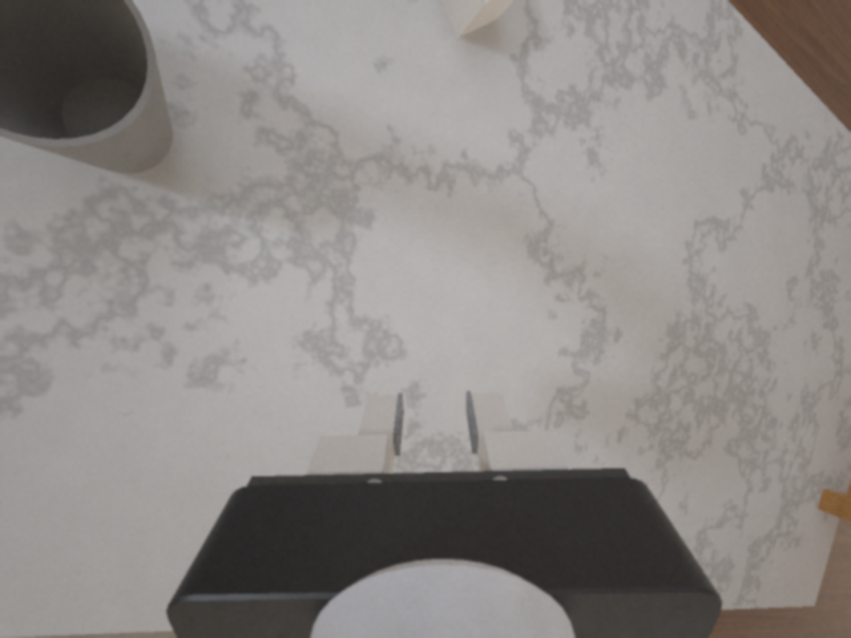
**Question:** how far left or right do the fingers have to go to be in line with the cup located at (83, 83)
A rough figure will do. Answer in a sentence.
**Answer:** Relative to the jaws, the side-to-side position of the cup located at (83, 83) is 21 cm left.

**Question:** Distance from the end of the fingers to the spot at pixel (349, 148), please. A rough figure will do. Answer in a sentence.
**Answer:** Measured at the fingertips, my distance to the spot at pixel (349, 148) is 22 cm.

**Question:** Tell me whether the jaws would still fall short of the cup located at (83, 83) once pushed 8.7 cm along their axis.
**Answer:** Yep.

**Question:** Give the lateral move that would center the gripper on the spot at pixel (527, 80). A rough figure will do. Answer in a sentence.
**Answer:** Laterally, the spot at pixel (527, 80) lies away from the gripper tips by 9 cm right.

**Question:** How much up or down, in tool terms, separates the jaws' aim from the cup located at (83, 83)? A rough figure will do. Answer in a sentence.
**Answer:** In the end effector frame, the vertical misalignment between the approach axis and the cup located at (83, 83) is 13 cm up.

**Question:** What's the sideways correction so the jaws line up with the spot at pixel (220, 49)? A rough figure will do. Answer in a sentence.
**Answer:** In the left-right direction, the spot at pixel (220, 49) is displaced from the claw by 14 cm left.

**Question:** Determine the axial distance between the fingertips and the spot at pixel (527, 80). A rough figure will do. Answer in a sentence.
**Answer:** For the fingertips to be even with the spot at pixel (527, 80), the arm must advance 28 cm.

